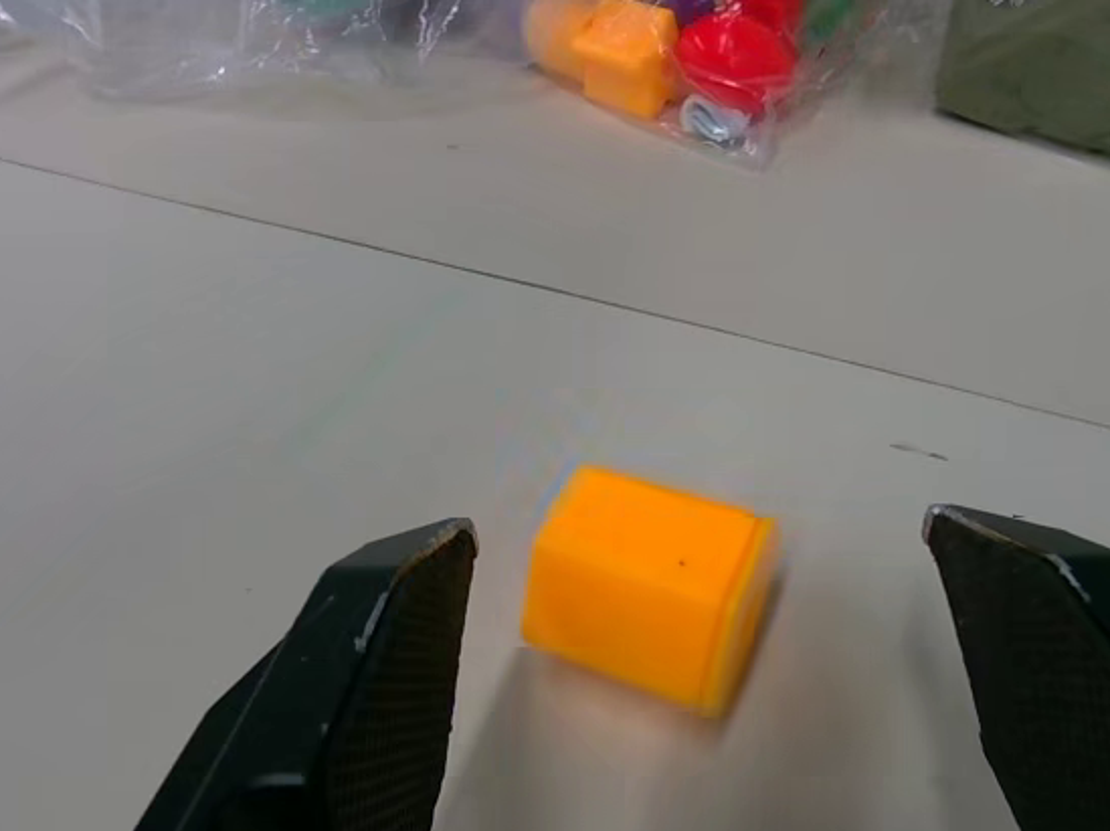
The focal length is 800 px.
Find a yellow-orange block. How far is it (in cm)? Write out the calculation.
Location: (652, 585)
Edge pixels: (617, 682), (678, 489)
Span in the image = sqrt((678 - 617)^2 + (682 - 489)^2) = 202 px
Physical span ≈ 2.8 cm
Distance from the camera = focal length * physical span / span in the image = 800 * 2.8 / 202 = 11.1 cm
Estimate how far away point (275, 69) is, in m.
0.28
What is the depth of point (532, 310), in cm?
19.1
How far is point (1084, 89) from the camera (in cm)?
23.3
